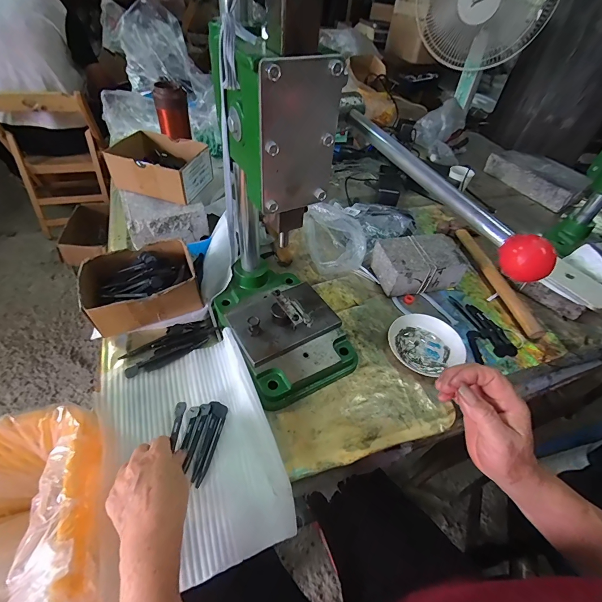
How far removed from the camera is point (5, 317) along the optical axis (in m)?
1.16

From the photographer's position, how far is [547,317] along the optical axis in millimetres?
612

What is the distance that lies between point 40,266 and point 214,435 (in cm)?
133.1

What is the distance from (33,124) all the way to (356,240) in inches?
54.29

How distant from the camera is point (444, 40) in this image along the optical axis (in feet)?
3.85

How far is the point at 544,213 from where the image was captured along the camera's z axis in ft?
2.79

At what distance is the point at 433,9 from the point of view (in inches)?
45.93

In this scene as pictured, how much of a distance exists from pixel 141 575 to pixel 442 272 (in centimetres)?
57.2

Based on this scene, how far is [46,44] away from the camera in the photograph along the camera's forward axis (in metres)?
1.16

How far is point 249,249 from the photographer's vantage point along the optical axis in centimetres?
53.2

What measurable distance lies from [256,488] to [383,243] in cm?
45.0

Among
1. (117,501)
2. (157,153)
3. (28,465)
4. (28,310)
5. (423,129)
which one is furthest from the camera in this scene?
(28,310)

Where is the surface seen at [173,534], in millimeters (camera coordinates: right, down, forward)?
(-113, 206, 293)

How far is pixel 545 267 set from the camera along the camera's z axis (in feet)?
0.78

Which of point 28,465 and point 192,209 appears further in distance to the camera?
point 192,209

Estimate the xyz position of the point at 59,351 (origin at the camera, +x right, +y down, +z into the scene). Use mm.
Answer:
(-789, 165, 1084)

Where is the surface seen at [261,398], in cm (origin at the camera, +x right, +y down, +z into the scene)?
(-5.3, 13.1, 44.4)

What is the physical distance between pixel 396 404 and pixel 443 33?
54.01 inches

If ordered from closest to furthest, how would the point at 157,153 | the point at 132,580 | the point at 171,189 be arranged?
the point at 132,580 → the point at 171,189 → the point at 157,153

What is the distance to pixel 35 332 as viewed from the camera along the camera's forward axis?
44.44 inches

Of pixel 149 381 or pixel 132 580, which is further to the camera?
pixel 149 381

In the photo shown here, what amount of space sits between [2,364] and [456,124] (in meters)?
1.63
